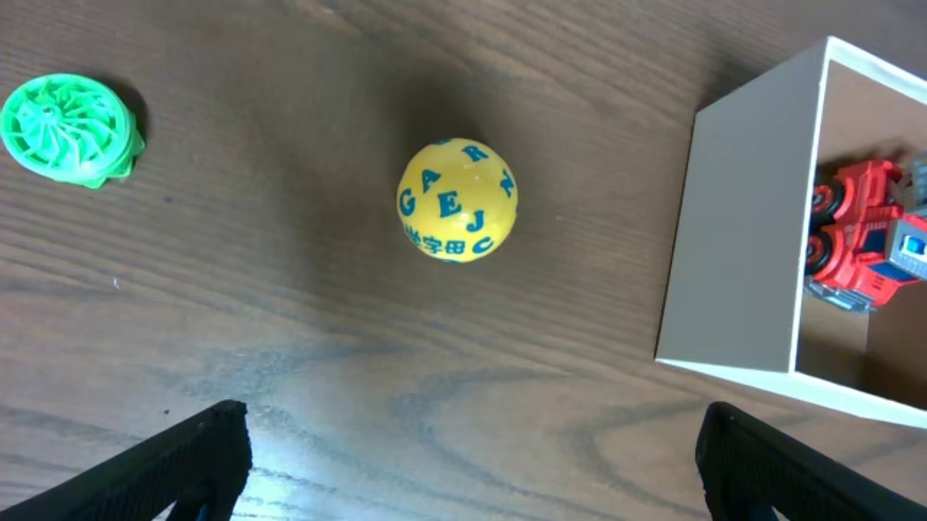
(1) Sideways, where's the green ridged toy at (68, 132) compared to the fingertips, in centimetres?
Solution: Roughly 18.9 centimetres left for the green ridged toy at (68, 132).
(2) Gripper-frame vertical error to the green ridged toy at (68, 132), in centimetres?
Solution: In the tool frame, the vertical correction needed to align with the green ridged toy at (68, 132) is 3.0 centimetres up.
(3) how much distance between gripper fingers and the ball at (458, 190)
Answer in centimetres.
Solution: It measures 14.8 centimetres.
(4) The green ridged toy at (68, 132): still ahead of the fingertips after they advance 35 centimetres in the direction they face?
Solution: No
